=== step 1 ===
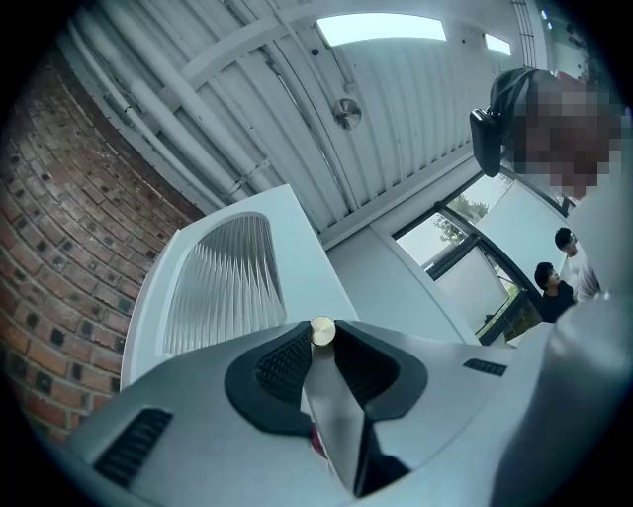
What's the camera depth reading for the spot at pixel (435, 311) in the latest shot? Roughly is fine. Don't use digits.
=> Ninety-two centimetres.
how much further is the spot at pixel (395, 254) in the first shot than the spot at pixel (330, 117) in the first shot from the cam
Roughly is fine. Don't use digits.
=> Thirty-six centimetres.
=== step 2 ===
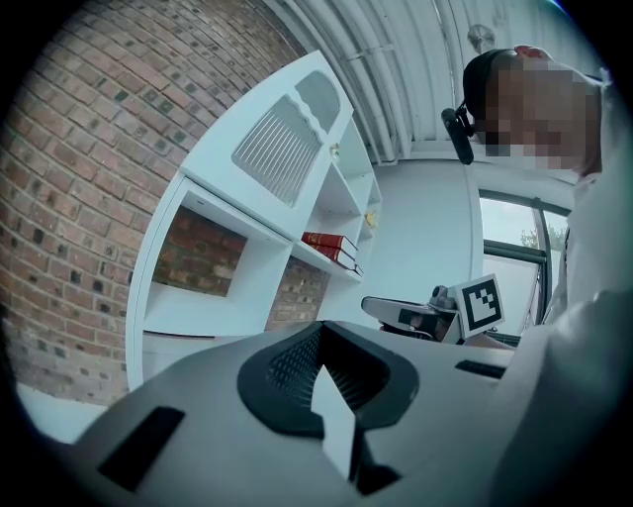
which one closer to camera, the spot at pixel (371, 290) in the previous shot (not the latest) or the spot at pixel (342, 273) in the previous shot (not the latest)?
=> The spot at pixel (371, 290) in the previous shot (not the latest).
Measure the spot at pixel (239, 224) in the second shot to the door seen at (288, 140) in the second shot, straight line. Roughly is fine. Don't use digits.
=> Twenty-three centimetres.
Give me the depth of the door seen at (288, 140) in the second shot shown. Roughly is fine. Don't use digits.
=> Thirty-one centimetres.
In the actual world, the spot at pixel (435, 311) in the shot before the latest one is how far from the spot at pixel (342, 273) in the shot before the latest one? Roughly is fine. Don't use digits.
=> Eighty-eight centimetres.
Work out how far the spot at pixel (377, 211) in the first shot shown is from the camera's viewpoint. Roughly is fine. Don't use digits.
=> One hundred fifty-eight centimetres.
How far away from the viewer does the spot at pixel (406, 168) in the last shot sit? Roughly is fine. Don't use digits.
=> One hundred thirty-five centimetres.
